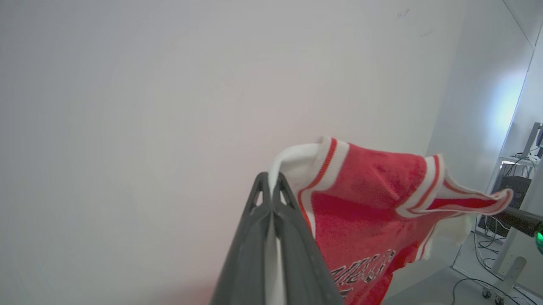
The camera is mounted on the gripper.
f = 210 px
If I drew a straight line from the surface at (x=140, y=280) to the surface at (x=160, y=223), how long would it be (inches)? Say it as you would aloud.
three inches
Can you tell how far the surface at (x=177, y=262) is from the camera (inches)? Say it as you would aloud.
eleven inches
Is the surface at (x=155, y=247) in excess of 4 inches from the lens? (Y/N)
Y
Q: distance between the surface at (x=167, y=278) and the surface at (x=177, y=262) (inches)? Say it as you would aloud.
one inch
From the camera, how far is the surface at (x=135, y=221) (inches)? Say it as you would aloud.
ten inches
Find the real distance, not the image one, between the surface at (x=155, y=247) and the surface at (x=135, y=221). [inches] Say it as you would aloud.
two inches
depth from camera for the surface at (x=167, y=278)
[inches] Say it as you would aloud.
eleven inches
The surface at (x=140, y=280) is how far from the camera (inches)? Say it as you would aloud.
eleven inches
